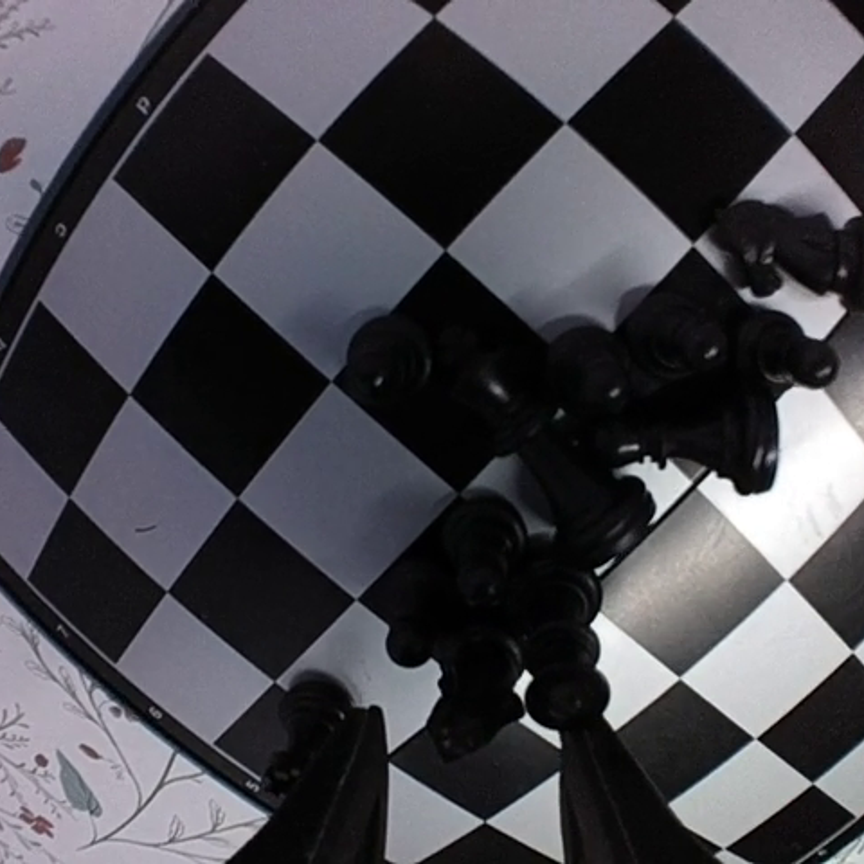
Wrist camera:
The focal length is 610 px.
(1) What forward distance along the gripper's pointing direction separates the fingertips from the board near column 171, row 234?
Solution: approx. 0.048m
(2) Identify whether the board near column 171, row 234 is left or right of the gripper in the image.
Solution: left
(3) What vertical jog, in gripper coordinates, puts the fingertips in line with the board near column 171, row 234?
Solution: up: 0.075m
